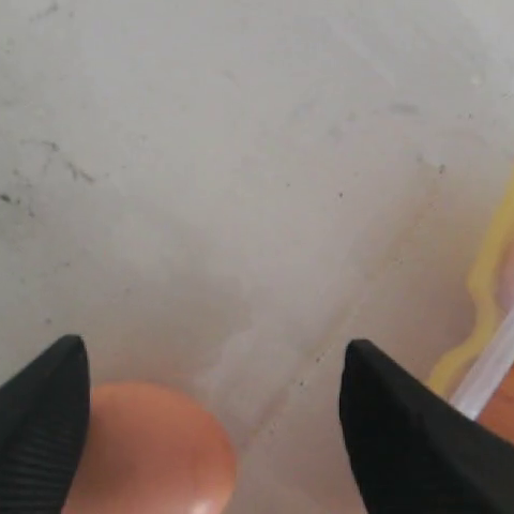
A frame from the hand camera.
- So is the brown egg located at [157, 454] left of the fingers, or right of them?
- left
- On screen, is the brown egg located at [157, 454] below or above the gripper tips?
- below
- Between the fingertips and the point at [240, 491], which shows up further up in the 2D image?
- the fingertips
